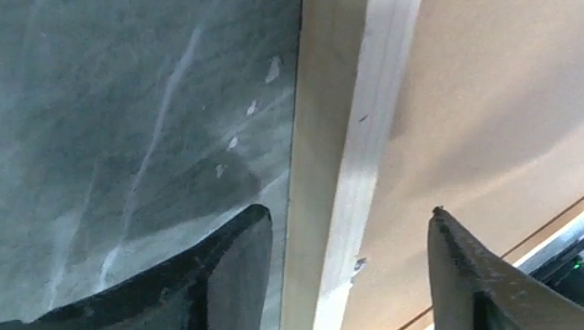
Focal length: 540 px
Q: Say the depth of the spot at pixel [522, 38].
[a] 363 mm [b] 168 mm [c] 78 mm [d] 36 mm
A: [b]
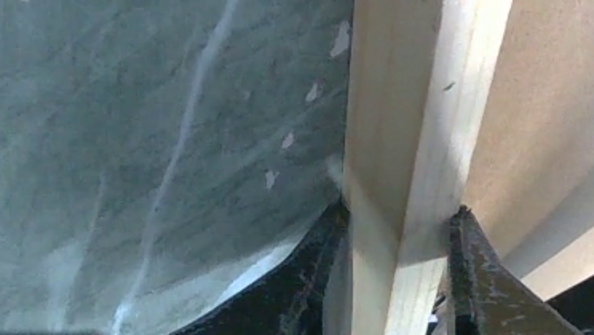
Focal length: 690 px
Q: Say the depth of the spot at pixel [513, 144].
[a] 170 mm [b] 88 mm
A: [a]
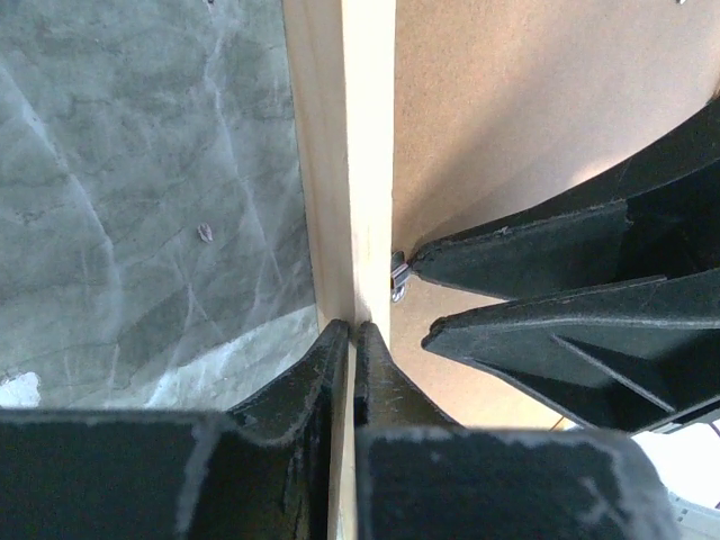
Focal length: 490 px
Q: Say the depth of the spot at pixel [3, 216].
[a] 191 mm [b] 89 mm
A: [b]
